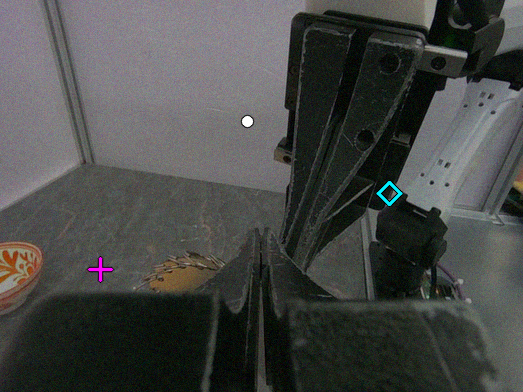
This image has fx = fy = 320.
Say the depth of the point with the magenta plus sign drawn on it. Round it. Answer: 51 centimeters
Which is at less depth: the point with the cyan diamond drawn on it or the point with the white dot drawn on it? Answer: the point with the cyan diamond drawn on it
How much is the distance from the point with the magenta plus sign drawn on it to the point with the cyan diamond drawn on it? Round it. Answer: 48 centimeters
